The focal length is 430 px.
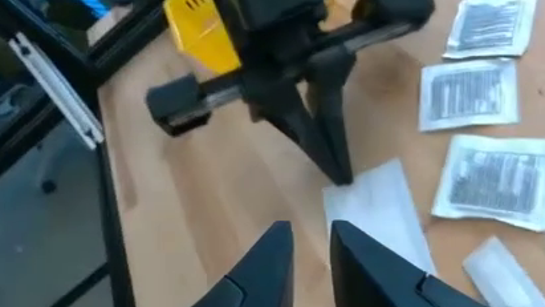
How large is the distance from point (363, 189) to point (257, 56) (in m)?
0.104

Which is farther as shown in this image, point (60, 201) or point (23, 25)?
point (60, 201)

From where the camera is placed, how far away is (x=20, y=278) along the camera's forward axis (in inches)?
75.52

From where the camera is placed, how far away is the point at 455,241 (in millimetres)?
224

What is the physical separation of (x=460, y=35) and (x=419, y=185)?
116 mm

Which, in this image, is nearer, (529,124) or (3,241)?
(529,124)

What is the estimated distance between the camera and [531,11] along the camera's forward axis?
27.6 cm

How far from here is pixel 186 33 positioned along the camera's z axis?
40.7 centimetres

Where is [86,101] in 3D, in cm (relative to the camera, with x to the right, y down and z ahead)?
(-23.0, -6.3, 54.3)

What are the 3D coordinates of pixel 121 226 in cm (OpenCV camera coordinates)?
(-13.3, 6.5, 38.2)

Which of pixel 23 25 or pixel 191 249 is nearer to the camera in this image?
pixel 191 249

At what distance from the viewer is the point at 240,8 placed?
9.13 inches

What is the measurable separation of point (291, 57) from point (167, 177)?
7.11 inches

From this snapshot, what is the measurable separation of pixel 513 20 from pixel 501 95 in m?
0.059

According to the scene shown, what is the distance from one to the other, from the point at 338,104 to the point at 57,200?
2159 mm

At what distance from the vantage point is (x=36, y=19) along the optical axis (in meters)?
0.490

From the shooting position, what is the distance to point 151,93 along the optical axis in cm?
25.4

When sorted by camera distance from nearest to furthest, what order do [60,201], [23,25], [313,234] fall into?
[313,234]
[23,25]
[60,201]

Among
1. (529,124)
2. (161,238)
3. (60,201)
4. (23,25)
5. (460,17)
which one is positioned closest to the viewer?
(529,124)

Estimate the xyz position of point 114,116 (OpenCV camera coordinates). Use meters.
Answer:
(-0.180, -0.042, 0.500)

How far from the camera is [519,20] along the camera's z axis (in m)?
0.277

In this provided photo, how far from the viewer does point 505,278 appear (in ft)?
0.658

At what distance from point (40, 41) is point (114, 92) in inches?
3.73
